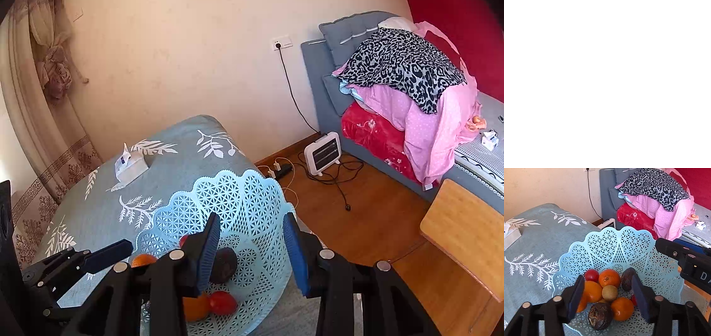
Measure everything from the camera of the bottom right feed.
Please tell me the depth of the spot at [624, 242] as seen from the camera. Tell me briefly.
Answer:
Seen from the camera, the spot at [624, 242] lies at a depth of 241 mm.
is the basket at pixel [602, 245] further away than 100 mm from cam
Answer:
yes
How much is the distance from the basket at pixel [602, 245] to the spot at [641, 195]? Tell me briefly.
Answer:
The straight-line distance between the basket at pixel [602, 245] and the spot at [641, 195] is 1161 mm.
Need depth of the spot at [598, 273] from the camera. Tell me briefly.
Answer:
In this image, the depth of the spot at [598, 273] is roughly 209 mm.
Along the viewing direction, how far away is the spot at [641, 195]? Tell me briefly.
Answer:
Looking through the camera, the spot at [641, 195] is about 1128 mm away.
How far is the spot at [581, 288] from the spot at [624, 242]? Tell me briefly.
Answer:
The distance from the spot at [581, 288] to the spot at [624, 242] is 164 mm.
